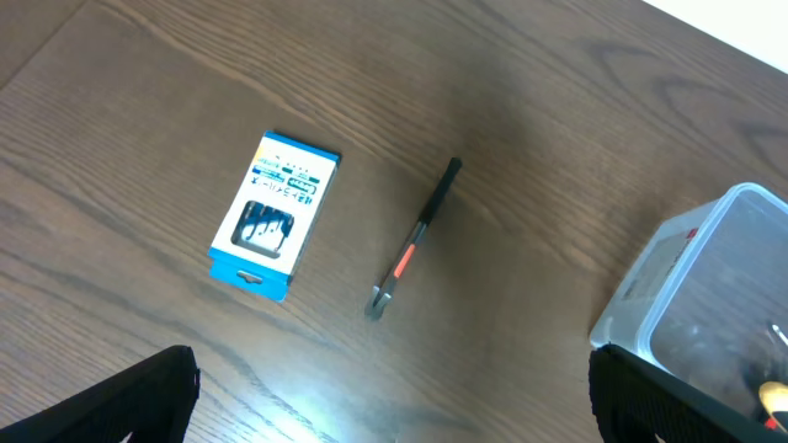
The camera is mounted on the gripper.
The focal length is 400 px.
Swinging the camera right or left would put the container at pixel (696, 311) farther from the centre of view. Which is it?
left
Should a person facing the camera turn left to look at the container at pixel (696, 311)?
yes
